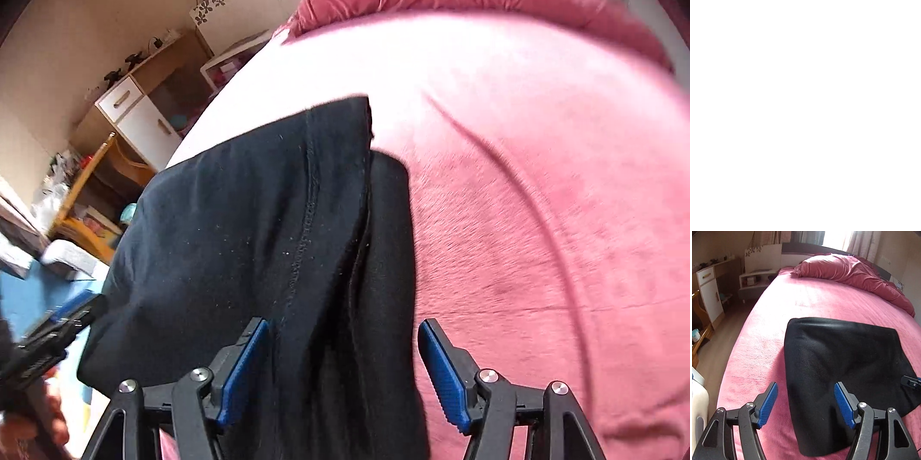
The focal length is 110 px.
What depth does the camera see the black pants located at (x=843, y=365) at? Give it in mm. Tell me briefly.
The depth is 165 millimeters.
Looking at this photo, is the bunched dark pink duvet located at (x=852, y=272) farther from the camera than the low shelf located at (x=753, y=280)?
no
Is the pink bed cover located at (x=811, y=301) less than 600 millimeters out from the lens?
yes
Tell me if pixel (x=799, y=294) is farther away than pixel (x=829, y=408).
yes
